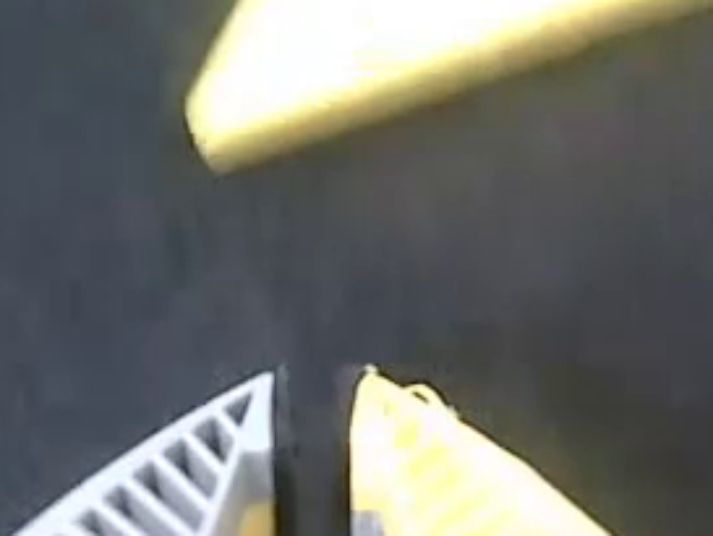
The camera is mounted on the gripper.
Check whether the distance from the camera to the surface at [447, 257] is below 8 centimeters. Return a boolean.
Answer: False
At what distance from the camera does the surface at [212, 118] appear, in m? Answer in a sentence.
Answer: The surface at [212, 118] lies at roughly 0.155 meters from the camera.
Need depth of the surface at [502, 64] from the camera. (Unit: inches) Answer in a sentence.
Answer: From where the picture was taken, the surface at [502, 64] is about 6.2 inches away.
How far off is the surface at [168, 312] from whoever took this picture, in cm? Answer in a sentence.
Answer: Measured from the camera, the surface at [168, 312] is 15.3 centimeters away.
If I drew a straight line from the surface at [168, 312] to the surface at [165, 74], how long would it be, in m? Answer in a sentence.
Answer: The surface at [168, 312] and the surface at [165, 74] sit about 0.032 meters from each other.
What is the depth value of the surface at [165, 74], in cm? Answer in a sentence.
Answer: From where the picture was taken, the surface at [165, 74] is about 15.9 centimeters away.
